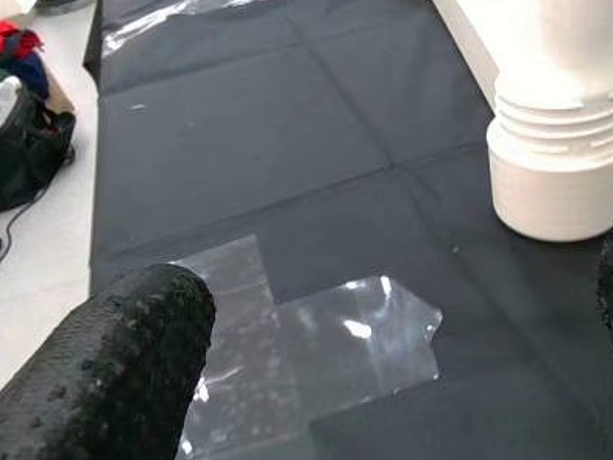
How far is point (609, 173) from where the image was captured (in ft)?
0.707

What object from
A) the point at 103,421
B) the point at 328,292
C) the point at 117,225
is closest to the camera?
the point at 103,421

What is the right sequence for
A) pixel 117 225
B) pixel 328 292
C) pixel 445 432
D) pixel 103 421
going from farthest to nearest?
pixel 117 225 → pixel 328 292 → pixel 445 432 → pixel 103 421

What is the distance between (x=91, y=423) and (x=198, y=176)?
0.267 meters

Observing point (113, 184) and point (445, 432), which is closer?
point (445, 432)

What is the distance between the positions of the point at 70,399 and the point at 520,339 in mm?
165

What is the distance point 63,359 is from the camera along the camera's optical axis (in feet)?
0.237

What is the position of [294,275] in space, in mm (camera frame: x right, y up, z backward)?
(-4, -18, -253)

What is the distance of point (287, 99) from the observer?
1.226 ft

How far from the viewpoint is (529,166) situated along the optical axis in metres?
0.223

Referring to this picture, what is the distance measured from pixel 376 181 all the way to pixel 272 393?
0.118 meters

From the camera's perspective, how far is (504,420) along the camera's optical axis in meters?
0.181

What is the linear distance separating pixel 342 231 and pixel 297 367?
2.78 inches

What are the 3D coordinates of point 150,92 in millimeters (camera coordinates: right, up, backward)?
(-101, 90, -425)

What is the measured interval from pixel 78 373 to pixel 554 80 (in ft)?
0.626

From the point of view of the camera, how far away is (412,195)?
274mm

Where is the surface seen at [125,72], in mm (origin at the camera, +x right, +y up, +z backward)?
(-127, 112, -462)

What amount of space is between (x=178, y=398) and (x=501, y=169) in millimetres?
178

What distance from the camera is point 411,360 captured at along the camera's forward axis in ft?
0.676

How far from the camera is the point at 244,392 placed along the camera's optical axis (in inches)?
8.39

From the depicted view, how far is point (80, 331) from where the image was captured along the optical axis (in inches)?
3.04

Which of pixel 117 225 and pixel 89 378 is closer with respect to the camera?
pixel 89 378

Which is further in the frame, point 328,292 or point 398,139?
point 398,139
